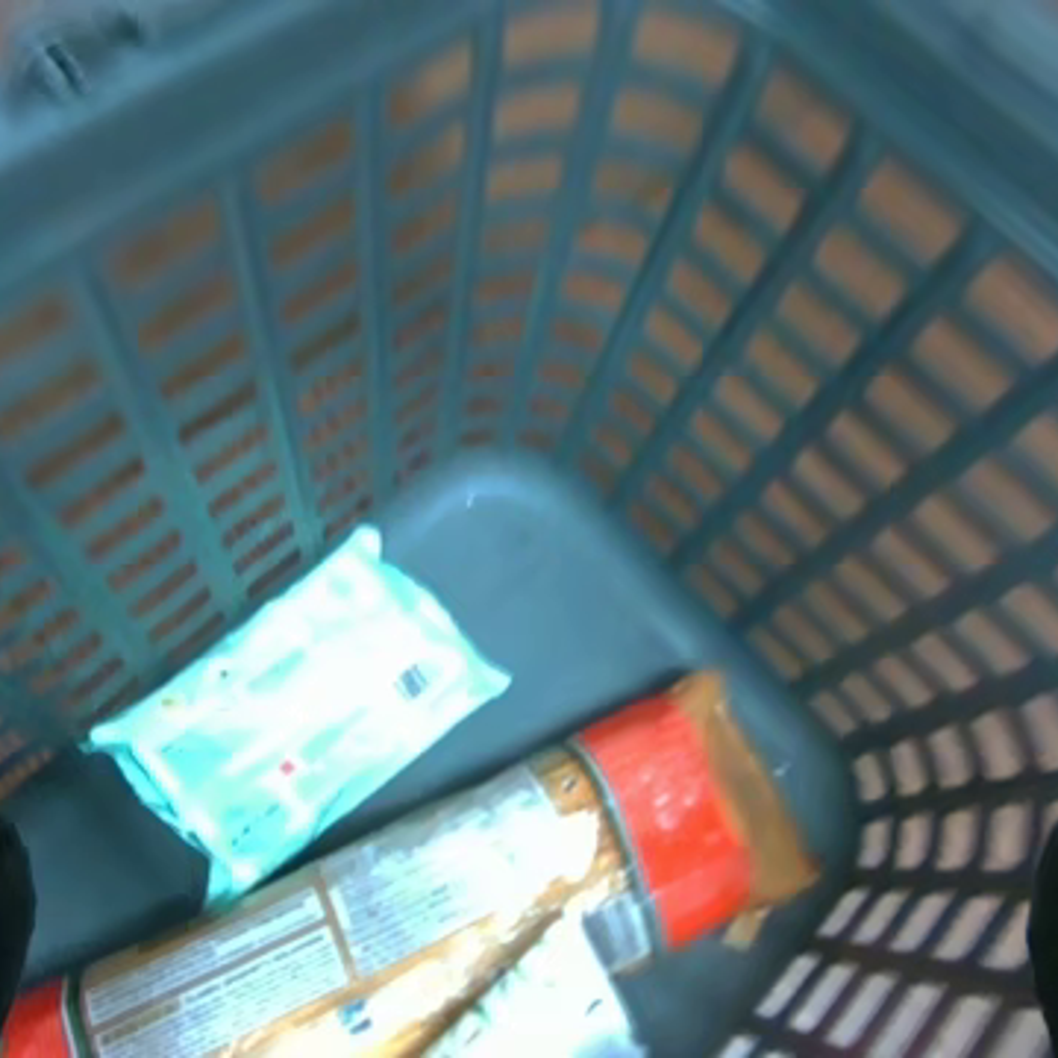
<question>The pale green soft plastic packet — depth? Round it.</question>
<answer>0.35 m</answer>
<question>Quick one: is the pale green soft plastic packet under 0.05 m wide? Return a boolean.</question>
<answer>false</answer>
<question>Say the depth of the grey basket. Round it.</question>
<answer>0.25 m</answer>
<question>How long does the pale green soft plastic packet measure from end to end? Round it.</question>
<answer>0.12 m</answer>
